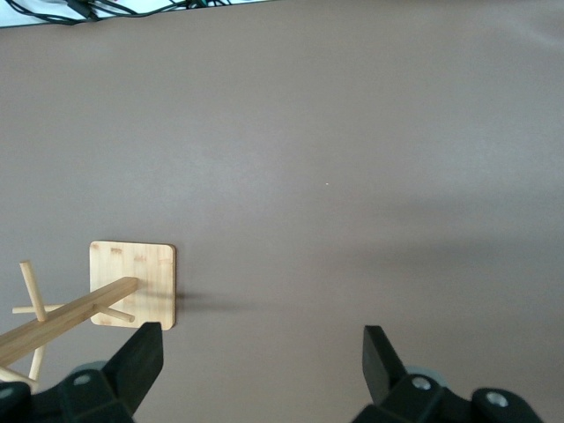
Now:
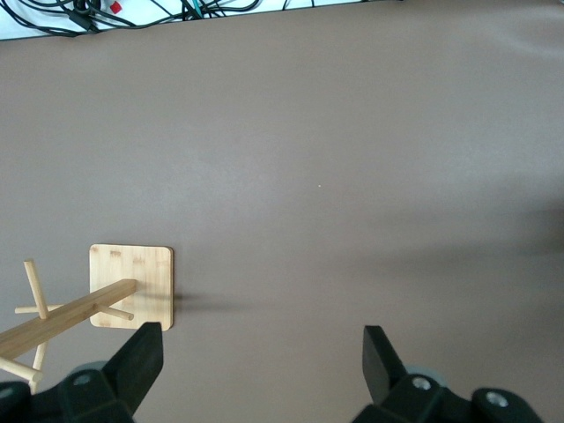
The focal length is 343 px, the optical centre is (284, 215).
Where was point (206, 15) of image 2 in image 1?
[211, 3]
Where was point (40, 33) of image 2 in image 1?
[38, 20]
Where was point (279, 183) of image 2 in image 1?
[285, 180]
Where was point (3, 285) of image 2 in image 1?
[1, 281]
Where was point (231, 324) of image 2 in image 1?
[234, 324]
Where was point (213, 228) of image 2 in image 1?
[217, 226]
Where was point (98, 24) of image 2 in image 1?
[98, 11]
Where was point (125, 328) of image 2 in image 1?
[128, 327]
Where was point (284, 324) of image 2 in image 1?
[288, 325]
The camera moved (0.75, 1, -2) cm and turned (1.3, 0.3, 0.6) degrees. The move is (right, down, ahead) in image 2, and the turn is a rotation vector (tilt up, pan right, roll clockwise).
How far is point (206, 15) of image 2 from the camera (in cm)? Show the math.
Match in image 1: (211, 3)
Lens distortion: small
With the camera's turn undone = (211, 3) rotated by (-1.3, -0.3, -0.6) degrees = (208, 14)
Shift in x = 208 − 206 = 2 px, too small to triangulate
Depth ≈ 60.8 cm
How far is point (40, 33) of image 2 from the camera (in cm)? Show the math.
Match in image 1: (38, 20)
Lens distortion: small
With the camera's turn undone = (38, 20) rotated by (-1.3, -0.3, -0.6) degrees = (36, 32)
Shift in x = 36 − 40 = -4 px, too small to triangulate
Depth ≈ 63.3 cm
